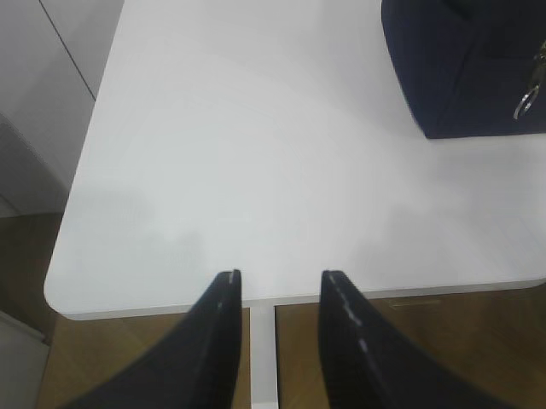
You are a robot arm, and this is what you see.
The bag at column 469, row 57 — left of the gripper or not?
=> Nope.
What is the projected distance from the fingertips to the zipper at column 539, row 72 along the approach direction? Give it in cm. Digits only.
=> 26.0
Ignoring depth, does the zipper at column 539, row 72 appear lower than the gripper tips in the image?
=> Nope.
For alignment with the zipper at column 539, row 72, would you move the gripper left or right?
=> right
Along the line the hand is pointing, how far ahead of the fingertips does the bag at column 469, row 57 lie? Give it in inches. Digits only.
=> 9.7
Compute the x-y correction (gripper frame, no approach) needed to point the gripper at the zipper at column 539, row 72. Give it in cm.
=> right: 21.5 and up: 3.9
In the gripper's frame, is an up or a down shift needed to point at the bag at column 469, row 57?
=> up
